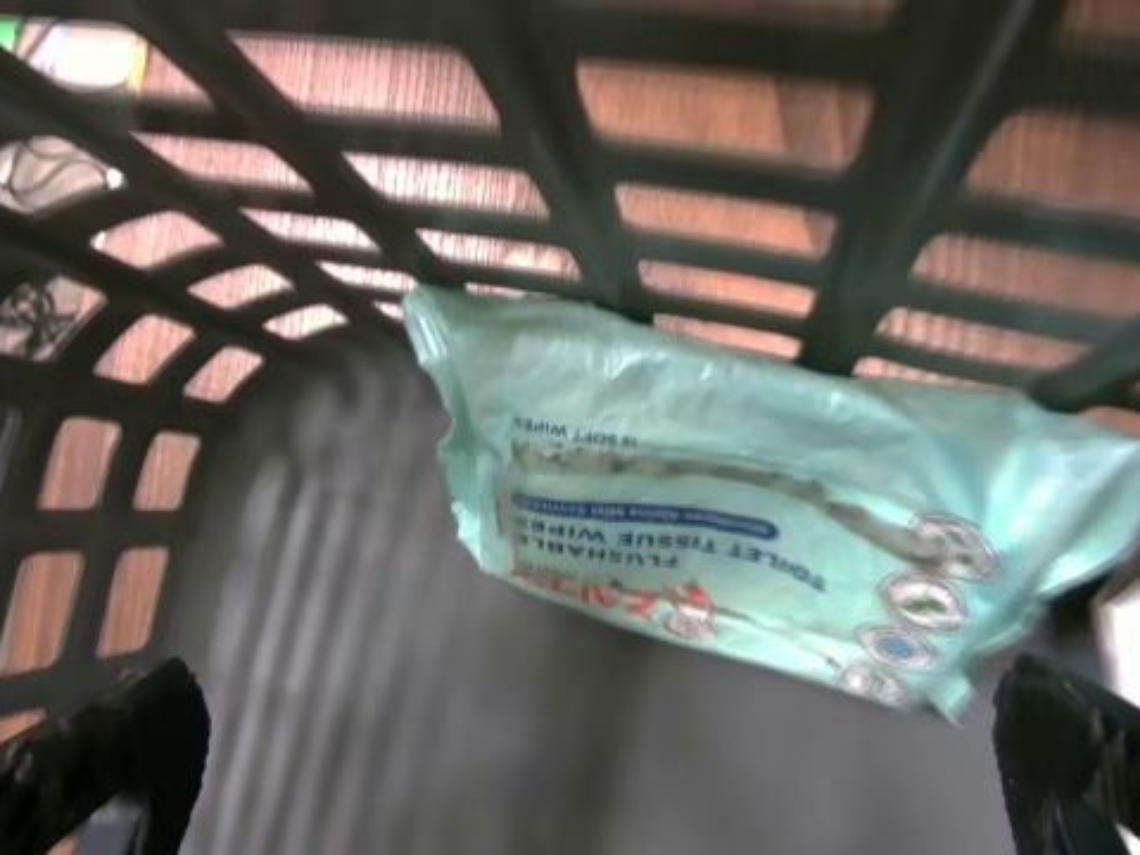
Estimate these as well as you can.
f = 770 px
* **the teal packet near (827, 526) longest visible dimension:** 0.114 metres
